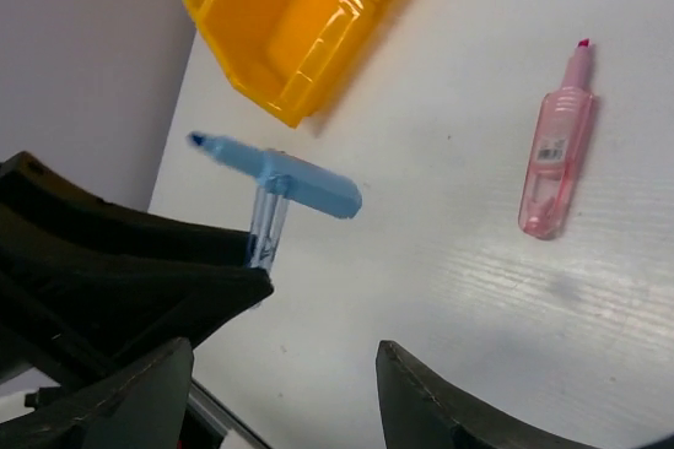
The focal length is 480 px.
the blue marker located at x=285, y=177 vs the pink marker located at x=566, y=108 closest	blue marker
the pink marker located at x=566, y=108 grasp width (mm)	26
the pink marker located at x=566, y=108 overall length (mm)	116
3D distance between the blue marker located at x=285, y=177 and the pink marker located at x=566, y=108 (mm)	179
